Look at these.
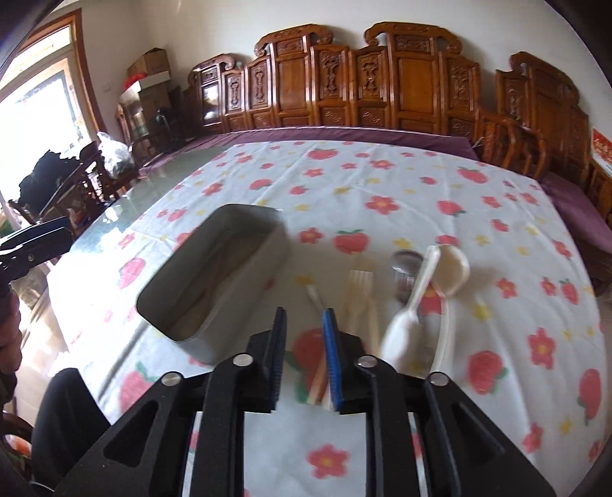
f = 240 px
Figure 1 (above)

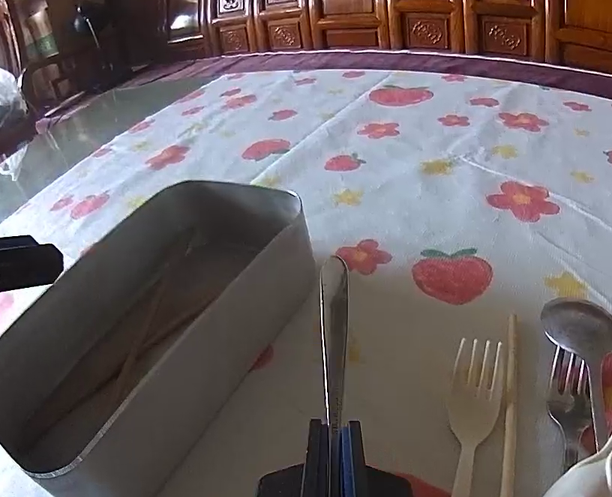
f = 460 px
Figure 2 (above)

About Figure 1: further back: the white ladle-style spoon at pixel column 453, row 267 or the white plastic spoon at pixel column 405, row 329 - The white ladle-style spoon
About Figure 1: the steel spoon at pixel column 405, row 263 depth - 0.260 m
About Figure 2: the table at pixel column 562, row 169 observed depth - 0.360 m
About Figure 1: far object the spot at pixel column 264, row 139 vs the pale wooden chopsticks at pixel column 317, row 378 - The spot at pixel column 264, row 139
